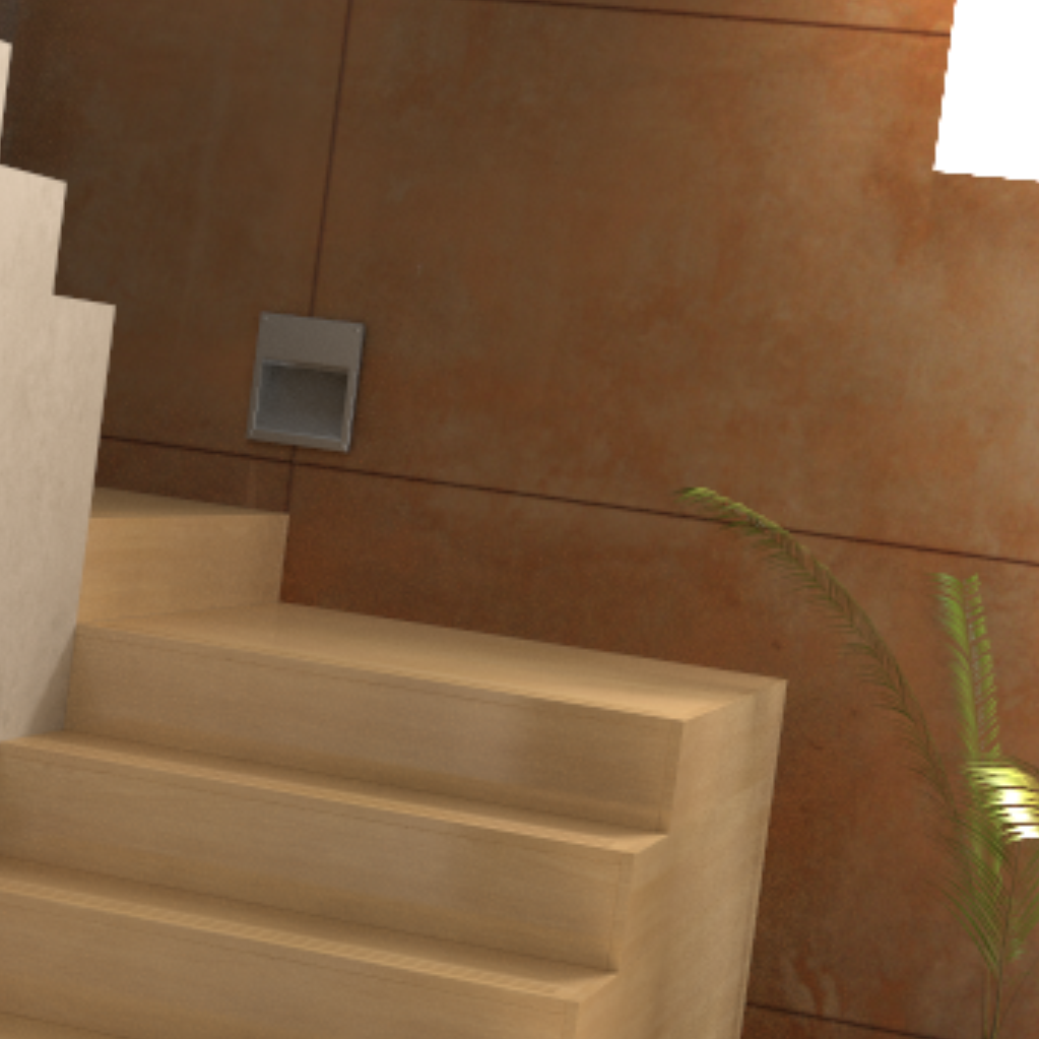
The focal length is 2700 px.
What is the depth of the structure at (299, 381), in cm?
552.7
